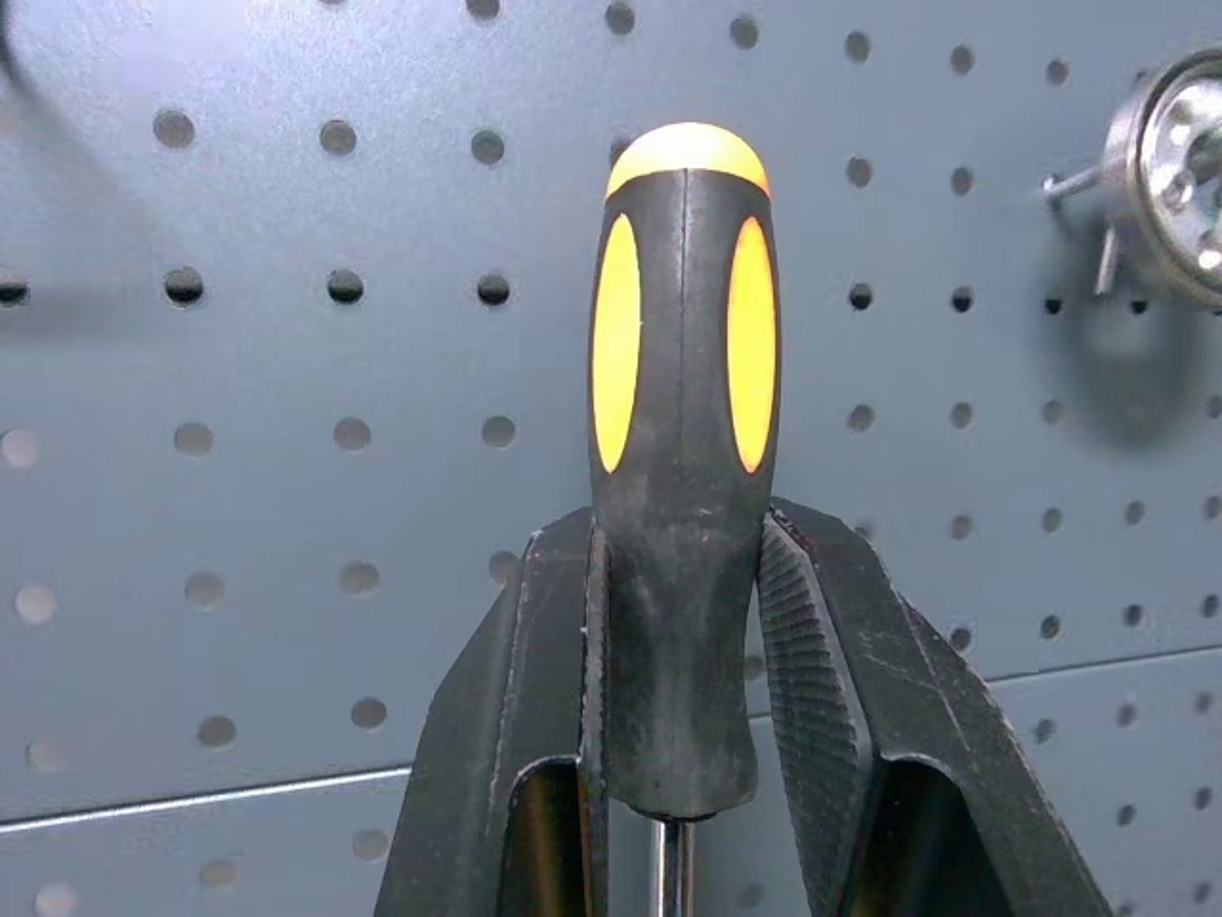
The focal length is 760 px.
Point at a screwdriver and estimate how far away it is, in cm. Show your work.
Pixel: (684, 329)
Endpoints: (596, 520), (760, 520)
Size in pixels = 760 − 596 = 164 px
Real size ≈ 2.0 cm
Depth = focal length × real size ÷ size in pixels = 760 × 2.0 ÷ 164 = 9.3 cm
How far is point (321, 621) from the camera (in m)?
0.152
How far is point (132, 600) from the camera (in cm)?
14.4
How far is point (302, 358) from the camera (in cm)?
14.7
